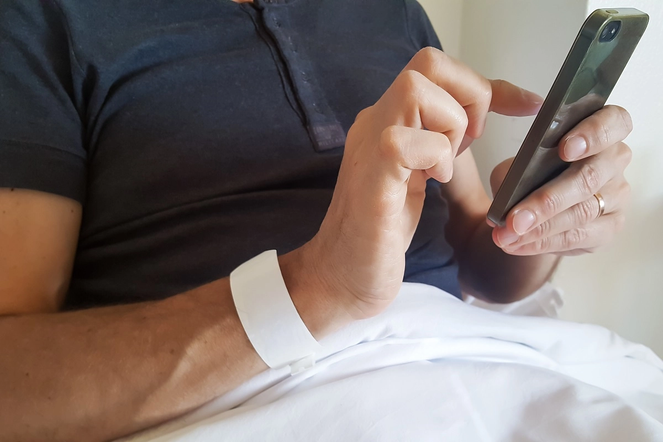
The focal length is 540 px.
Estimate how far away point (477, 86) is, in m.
0.275
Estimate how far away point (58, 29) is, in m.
0.343
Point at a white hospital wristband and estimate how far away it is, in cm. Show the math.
Position in the image: (271, 315)
Opposite edges: (246, 262), (299, 371)
Size in pixels = √((299 − 246)² + (371 − 262)²) = 121 px
Physical size ≈ 6.1 cm
Distance from the camera = focal length × physical size ÷ size in pixels = 540 × 6.1 ÷ 121 = 27.2 cm
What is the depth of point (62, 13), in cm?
34.0
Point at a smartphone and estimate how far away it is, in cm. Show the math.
Position in the image: (571, 101)
Opposite edges: (495, 222), (630, 8)
Size in pixels = √((630 − 495)² + (222 − 8)²) = 253 px
Physical size ≈ 12.1 cm
Distance from the camera = focal length × physical size ÷ size in pixels = 540 × 12.1 ÷ 253 = 25.8 cm
